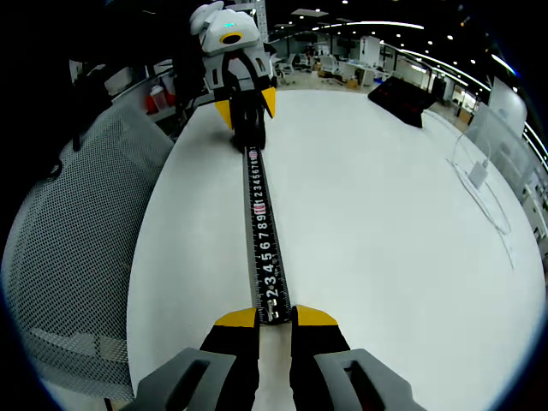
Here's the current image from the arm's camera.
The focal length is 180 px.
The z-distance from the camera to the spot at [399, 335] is 4 inches.
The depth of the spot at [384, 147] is 10 inches.
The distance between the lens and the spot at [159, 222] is 7 inches.
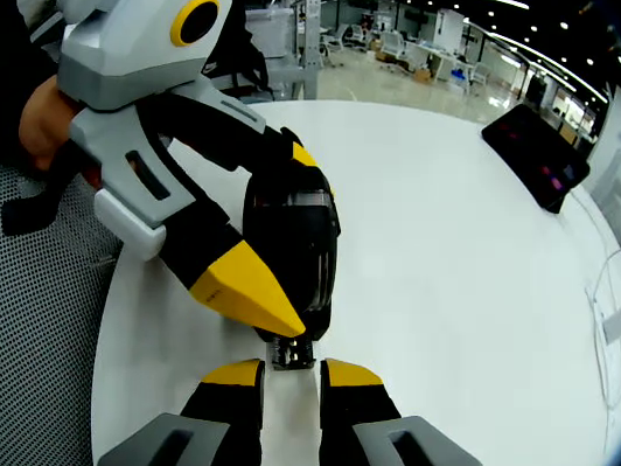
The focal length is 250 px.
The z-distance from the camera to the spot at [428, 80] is 116 inches.
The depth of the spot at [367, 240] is 8 inches.
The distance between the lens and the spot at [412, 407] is 5 inches.
